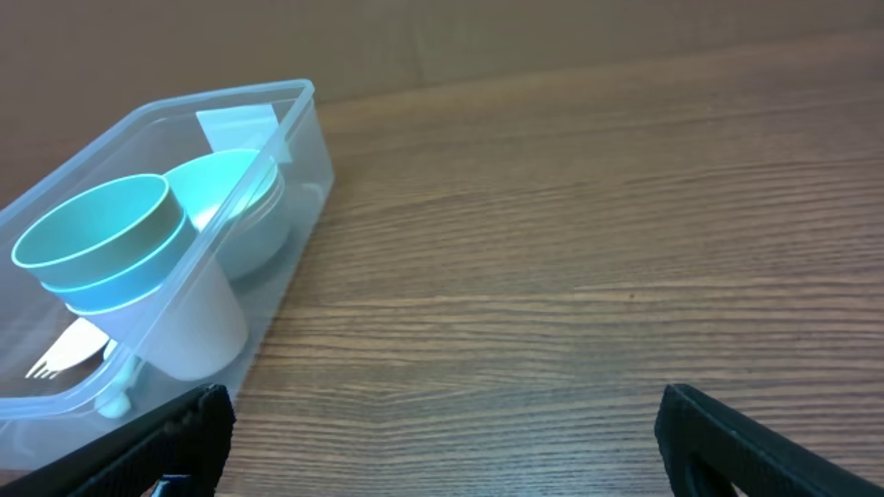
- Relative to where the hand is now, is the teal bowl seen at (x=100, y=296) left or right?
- Left
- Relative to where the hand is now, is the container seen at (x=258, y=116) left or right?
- Left
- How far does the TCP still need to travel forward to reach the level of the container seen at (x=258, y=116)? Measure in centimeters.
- 36.2 cm
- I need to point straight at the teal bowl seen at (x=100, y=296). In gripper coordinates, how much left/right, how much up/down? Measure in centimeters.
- Left 17.0 cm, down 4.4 cm
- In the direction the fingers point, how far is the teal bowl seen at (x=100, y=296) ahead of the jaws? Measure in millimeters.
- 119 mm
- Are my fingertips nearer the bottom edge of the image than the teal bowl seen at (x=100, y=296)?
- Yes
